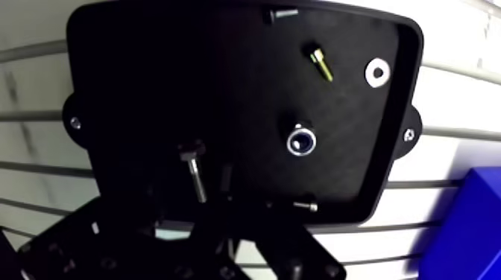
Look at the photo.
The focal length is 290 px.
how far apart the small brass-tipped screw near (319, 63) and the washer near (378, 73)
About 1.6 in.
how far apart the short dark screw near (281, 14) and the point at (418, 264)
About 11.7 in.
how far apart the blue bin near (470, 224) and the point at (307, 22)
About 8.4 in.
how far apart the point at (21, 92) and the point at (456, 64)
About 12.4 in.
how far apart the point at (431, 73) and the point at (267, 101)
About 4.4 in.
